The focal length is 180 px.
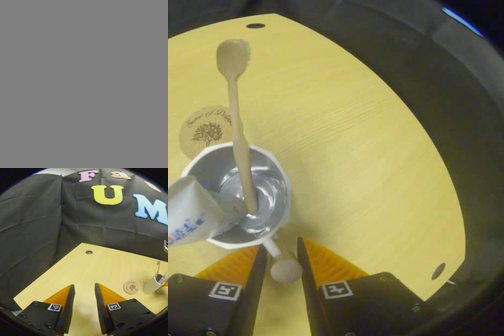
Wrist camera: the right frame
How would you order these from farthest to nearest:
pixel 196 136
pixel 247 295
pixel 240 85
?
pixel 240 85
pixel 196 136
pixel 247 295

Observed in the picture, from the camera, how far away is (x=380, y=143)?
1.018 feet

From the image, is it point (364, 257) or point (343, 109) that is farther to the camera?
point (343, 109)

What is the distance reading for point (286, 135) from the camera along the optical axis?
23.8 centimetres

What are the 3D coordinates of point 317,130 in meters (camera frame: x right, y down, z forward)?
(-0.027, -0.065, 0.261)

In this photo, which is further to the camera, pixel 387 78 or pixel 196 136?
pixel 387 78

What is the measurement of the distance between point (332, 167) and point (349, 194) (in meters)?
0.05

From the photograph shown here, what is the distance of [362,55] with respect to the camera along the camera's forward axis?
393 millimetres

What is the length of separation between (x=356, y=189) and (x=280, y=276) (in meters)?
0.19

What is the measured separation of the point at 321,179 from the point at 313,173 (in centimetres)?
1.4

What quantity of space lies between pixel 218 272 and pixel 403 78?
20.24 inches

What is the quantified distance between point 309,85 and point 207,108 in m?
0.18

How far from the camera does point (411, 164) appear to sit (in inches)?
13.10

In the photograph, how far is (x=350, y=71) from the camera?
348 millimetres

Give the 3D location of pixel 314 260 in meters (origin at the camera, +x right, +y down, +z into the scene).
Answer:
(-0.010, 0.075, 0.107)

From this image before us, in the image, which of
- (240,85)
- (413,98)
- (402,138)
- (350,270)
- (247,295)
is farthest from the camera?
(413,98)

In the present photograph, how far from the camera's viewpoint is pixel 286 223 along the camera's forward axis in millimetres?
206

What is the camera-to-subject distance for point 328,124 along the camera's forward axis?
272 mm

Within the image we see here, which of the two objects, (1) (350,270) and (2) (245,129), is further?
(2) (245,129)

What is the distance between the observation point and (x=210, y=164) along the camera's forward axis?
0.350 ft

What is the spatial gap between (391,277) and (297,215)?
162 millimetres

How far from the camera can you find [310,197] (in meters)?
0.23

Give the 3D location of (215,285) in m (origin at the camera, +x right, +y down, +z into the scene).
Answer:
(-0.053, 0.070, 0.051)
